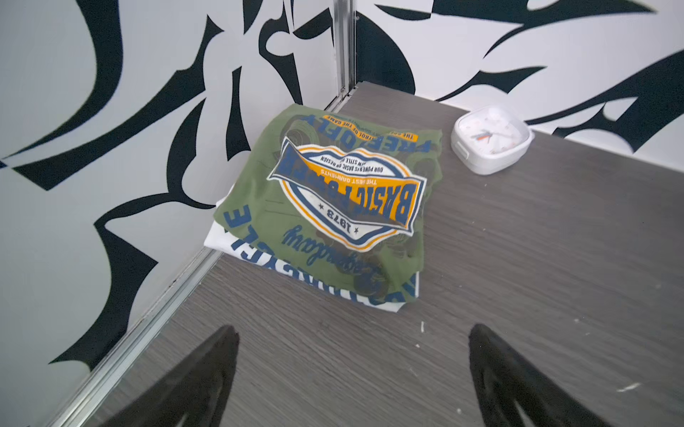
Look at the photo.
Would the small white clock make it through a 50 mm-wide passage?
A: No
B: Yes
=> A: No
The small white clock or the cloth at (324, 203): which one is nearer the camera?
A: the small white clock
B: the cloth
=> B: the cloth
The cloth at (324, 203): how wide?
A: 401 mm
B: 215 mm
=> B: 215 mm
